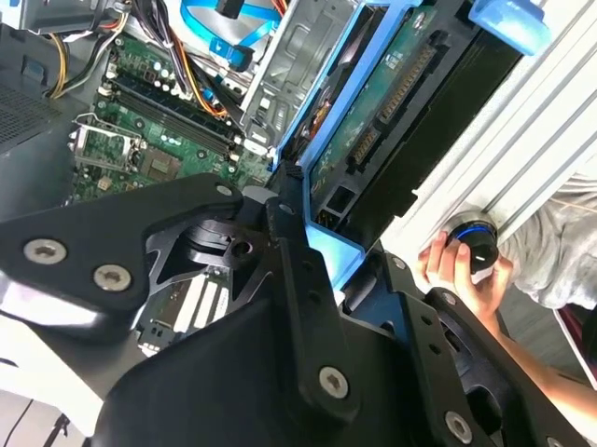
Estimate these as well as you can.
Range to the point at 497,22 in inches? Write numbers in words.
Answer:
Four inches.
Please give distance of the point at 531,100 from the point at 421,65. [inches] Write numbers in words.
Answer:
Fifteen inches.
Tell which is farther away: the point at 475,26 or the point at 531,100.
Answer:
The point at 531,100.
